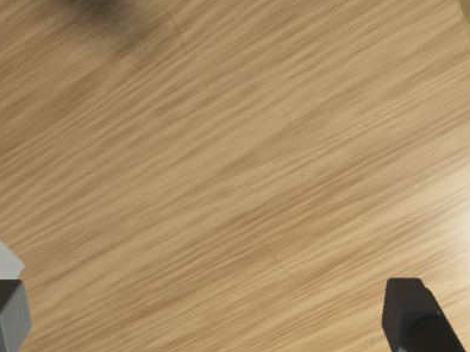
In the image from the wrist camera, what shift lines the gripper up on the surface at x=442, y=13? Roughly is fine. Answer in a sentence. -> The in-plane displacement between the gripper axis and the surface at x=442, y=13 amounts to 85 millimetres right and 79 millimetres up.
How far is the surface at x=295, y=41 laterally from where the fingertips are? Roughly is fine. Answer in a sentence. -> The lateral shift required before the jaws line up with the surface at x=295, y=41 is 31 millimetres right.
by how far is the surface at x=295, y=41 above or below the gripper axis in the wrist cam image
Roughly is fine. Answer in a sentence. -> The up/down move of the end effector in its own frame that lines it up with the surface at x=295, y=41 is 69 millimetres up.
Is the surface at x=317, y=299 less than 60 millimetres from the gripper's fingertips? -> Nope
